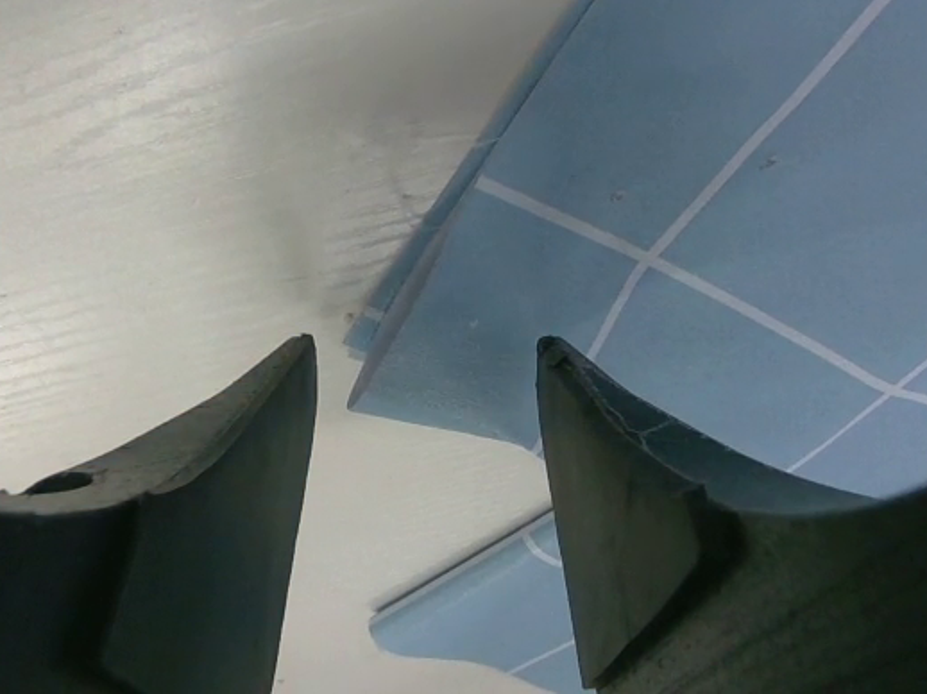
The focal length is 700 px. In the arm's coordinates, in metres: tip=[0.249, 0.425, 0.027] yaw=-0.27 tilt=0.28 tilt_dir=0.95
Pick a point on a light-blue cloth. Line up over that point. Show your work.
Light-blue cloth: pixel (743, 192)
Going straight down, the gripper lands at: (421, 307)
Offset right in the image ≈ 0.068 m
Offset up in the image ≈ 0.028 m
Image right, in the arm's axes = (cos(yaw), sin(yaw)) = (cos(-0.27), sin(-0.27)) = (0.964, -0.267)
Image up, in the arm's axes = (-sin(yaw), cos(yaw)) = (0.267, 0.964)
Move = offset right × image right + offset up × image up = 0.068 × (0.964, -0.267) + 0.028 × (0.267, 0.964) = (0.073, 0.009) m
Goal = tip + move = (0.249, 0.425) + (0.073, 0.009) = (0.322, 0.434) m
Distance to move = √(0.073² + 0.009²) = 0.074 m
Lined up before moving (within 0.02 m)? 0.074 ≥ 0.02, so no
